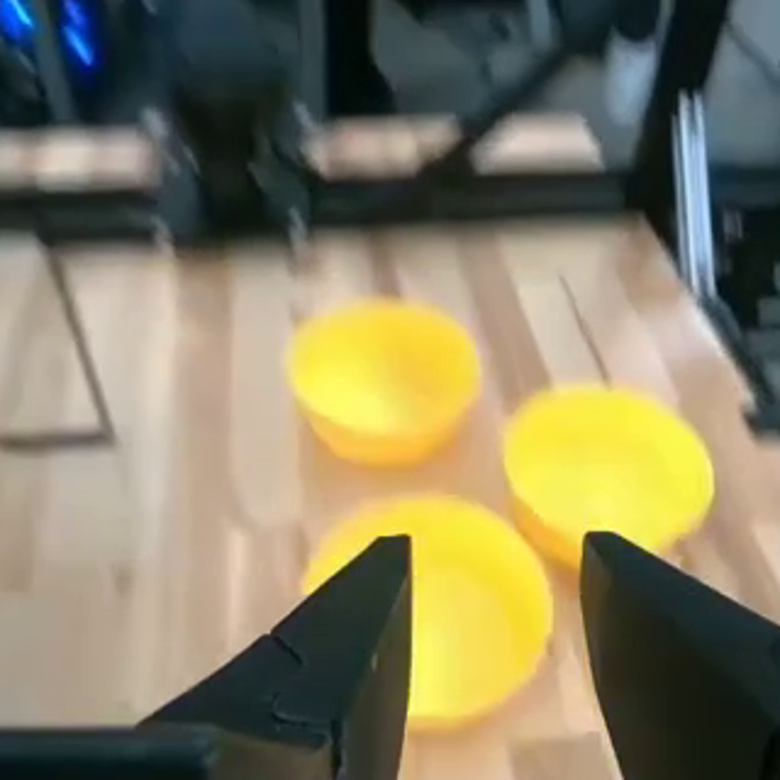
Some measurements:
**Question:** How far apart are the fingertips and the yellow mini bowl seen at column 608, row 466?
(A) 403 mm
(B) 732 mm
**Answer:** A

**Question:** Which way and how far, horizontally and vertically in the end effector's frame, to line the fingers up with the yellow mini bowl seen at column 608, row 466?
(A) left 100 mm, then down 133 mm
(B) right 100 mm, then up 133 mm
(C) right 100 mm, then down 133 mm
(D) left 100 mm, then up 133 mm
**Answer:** C

